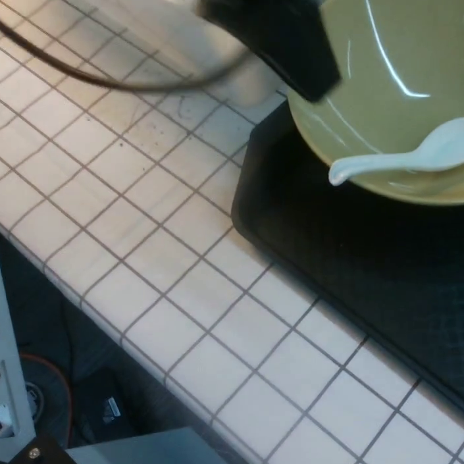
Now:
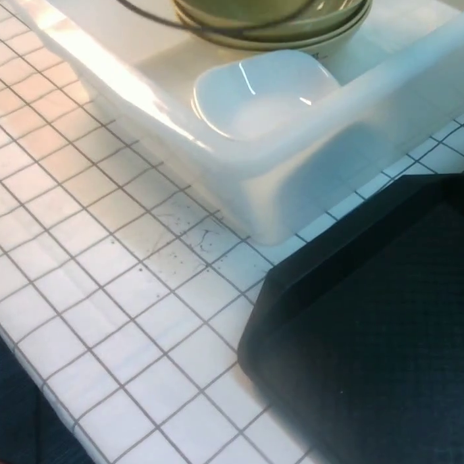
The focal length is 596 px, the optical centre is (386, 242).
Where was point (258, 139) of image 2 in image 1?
out of view
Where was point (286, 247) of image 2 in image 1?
[267, 106]
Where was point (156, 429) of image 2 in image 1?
[162, 297]
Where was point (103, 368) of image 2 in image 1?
[100, 245]
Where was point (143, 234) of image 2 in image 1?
[117, 108]
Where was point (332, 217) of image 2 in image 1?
hidden
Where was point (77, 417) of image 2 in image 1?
[82, 294]
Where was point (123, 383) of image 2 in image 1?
[122, 257]
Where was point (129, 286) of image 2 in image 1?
[112, 163]
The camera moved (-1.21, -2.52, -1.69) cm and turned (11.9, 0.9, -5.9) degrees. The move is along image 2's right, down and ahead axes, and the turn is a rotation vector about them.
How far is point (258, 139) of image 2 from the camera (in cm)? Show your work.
Match in image 1: out of view, so can't triangulate
Estimated depth ≈ 45.8 cm
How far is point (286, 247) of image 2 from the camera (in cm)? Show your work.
Match in image 1: (267, 106)
Lens distortion: small
Corrected for the turn = (267, 106) rotated by (-11.9, -0.9, 5.9) degrees = (269, 220)
Disparity in y = 220 - 247 = -27 px
Pixels from centre = 220 - 242 = -22 px
Depth = (focal length · move down - pixels from centre · move ahead) / disparity = (596 · (-2.52) - (-22) · (-1.69)) / (-27) = (-1501.92 - 37.18) / (-27) = -1539.1 / (-27) = 57.0 cm
